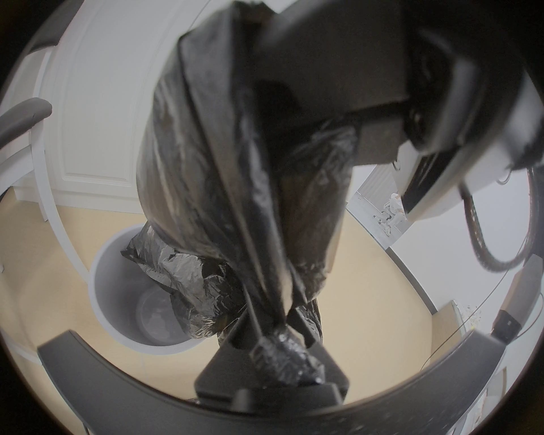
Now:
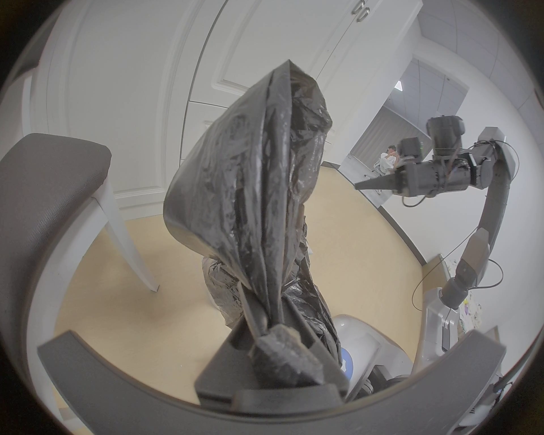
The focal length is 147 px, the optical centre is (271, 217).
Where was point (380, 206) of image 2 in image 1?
[388, 248]
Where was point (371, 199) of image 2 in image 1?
[379, 240]
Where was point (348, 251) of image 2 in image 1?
[344, 296]
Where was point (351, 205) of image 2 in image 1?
[355, 244]
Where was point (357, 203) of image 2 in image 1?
[364, 243]
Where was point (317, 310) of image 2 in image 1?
on the gripper
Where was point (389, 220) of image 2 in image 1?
[397, 263]
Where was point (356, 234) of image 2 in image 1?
[358, 276]
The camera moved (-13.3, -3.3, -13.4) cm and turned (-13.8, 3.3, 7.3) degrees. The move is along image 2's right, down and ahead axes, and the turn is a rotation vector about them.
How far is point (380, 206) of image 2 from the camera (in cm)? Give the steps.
In image 1: (388, 248)
Lens distortion: too large to triangulate
Depth by eye ≈ 187.4 cm
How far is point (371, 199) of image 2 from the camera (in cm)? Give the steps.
In image 1: (379, 240)
Lens distortion: too large to triangulate
Depth by eye ≈ 211.4 cm
